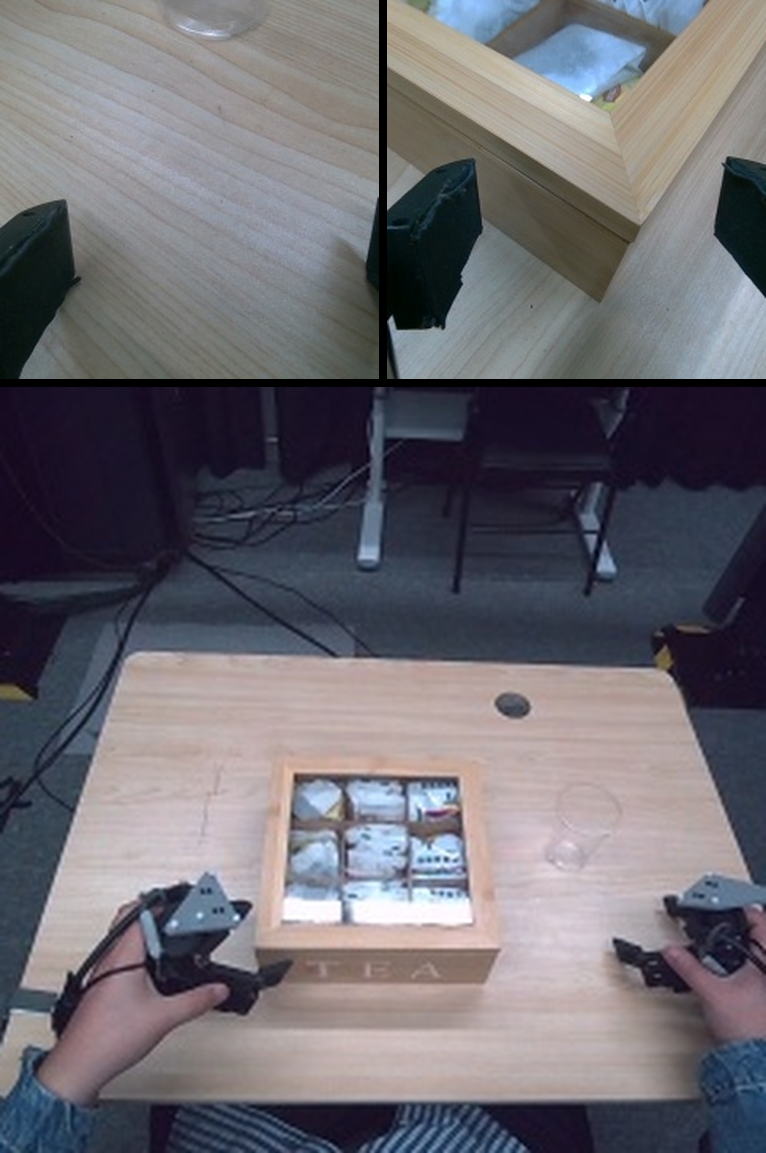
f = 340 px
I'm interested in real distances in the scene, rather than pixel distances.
If I drew a straight line from the point at <15, 176> to the point at <376, 108>, how long would it be?
13.2 cm.
Give an estimate of the distance between the point at <159, 345> and the point at <145, 165>.
5.6 cm.
Estimate the true distance between the point at <333, 241> and the point at <13, 135>.
11.4 cm.
is the point at <333, 241> further away than 20 cm from cam
No.
Which of the point at <159, 345> and the point at <376, 108> is at the greater distance from the camera?
The point at <376, 108>.
What's the range from the camera to the point at <15, 176>?
11.5 cm.
For this image, determine the depth of the point at <192, 96>.
13.1 cm.
What depth does the camera see the point at <13, 135> at?
12.3 cm.
